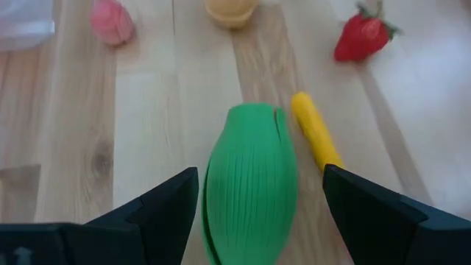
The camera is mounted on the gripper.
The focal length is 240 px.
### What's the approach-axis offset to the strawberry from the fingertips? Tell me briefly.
The strawberry is 0.081 m ahead.

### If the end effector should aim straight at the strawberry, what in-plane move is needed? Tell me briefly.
Translate 0.075 m to the right and 0.062 m up.

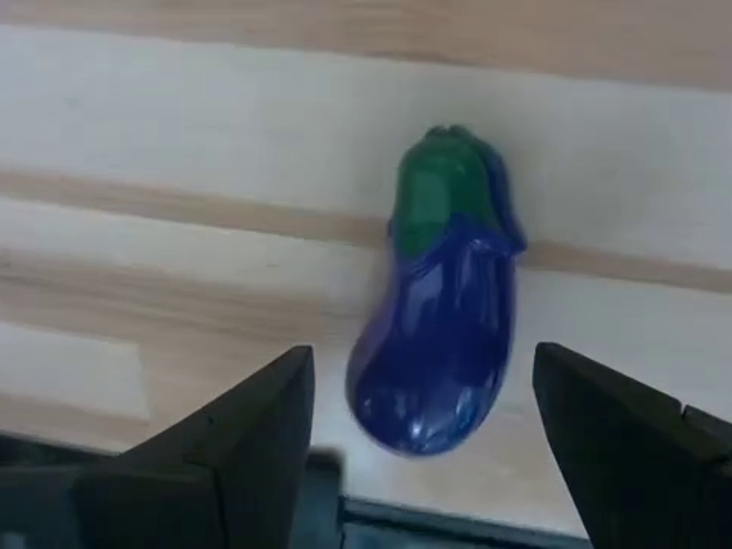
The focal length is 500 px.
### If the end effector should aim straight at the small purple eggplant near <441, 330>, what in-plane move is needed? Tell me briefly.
Translate 0.002 m to the right and 0.010 m up.

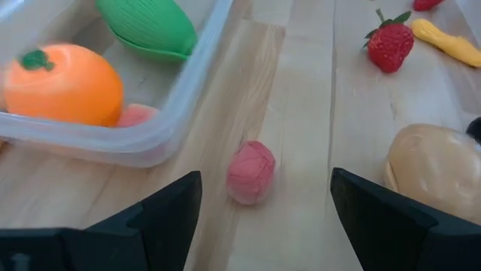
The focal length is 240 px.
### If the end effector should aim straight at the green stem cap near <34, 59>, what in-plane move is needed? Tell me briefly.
Translate 0.112 m to the left and 0.051 m up.

